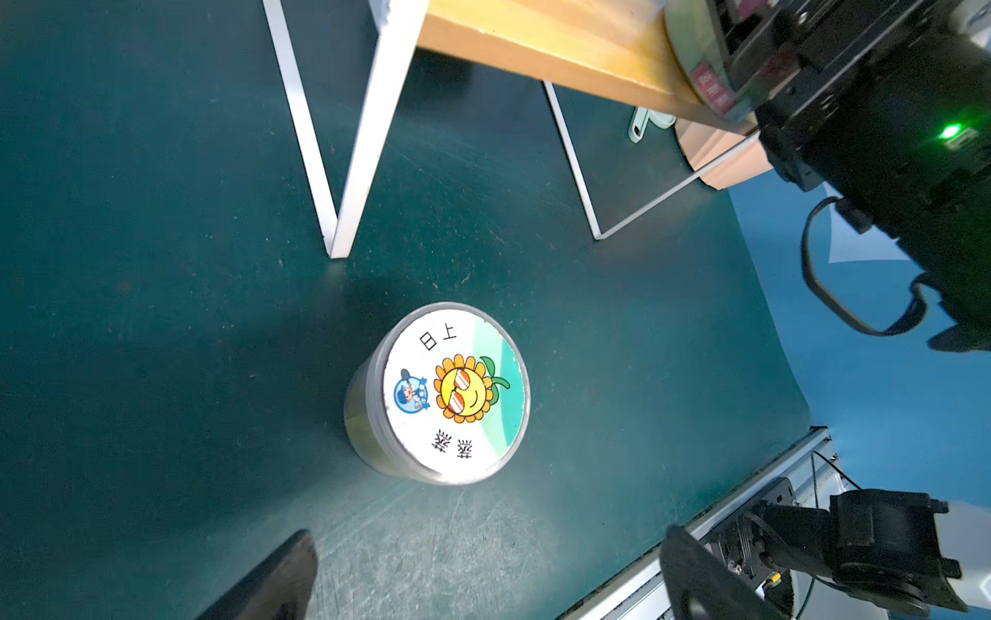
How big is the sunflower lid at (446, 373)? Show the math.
True size ≈ 7.5 cm
Opposite edges: (418, 317), (494, 470)
Size in pixels = √((494 - 418)² + (470 - 317)²) = 171 px
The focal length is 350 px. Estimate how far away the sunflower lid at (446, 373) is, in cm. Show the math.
Distance = focal length × true size / size in pixels = 350 × 7.5 / 171 = 15.4 cm
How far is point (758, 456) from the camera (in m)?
0.44
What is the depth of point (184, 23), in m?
0.21
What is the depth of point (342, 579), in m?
0.19
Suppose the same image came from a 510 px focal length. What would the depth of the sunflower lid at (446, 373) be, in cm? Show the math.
Distance = focal length × true size / size in pixels = 510 × 7.5 / 171 = 22.4 cm
